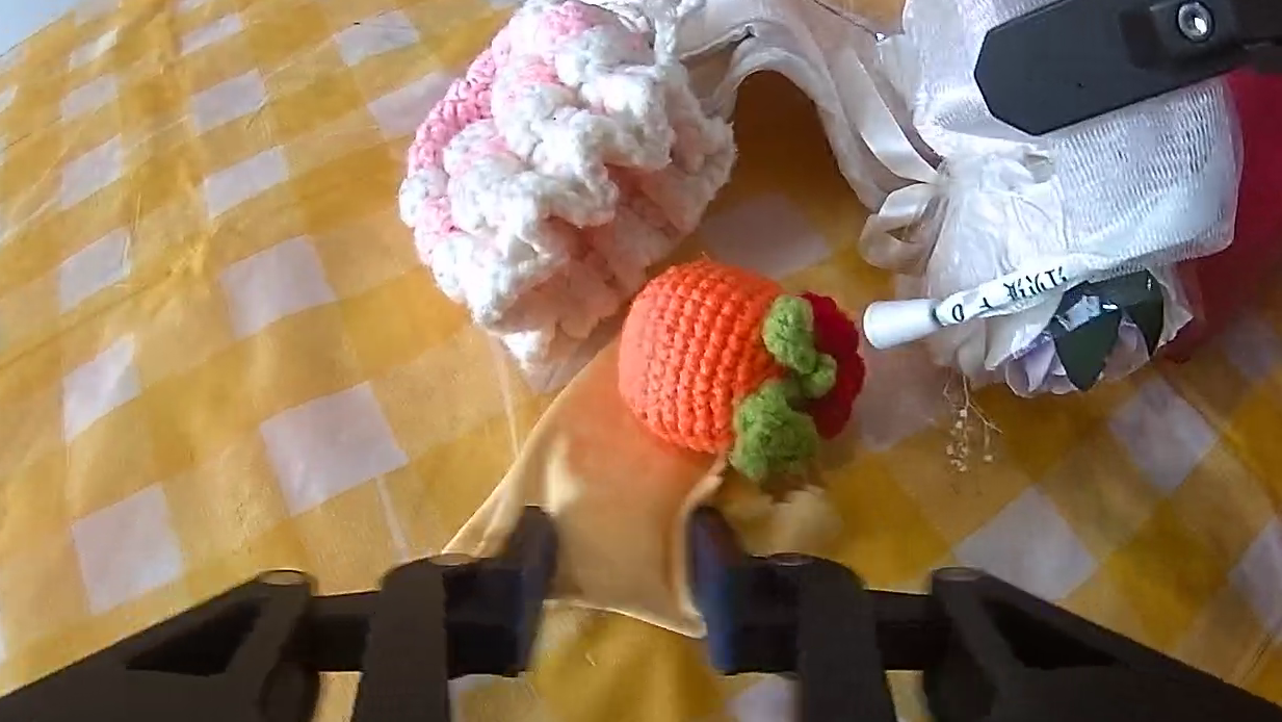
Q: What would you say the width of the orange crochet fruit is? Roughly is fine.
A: It's about 2 in across.
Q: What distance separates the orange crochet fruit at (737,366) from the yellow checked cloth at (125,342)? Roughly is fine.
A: Best guess: 7 in.
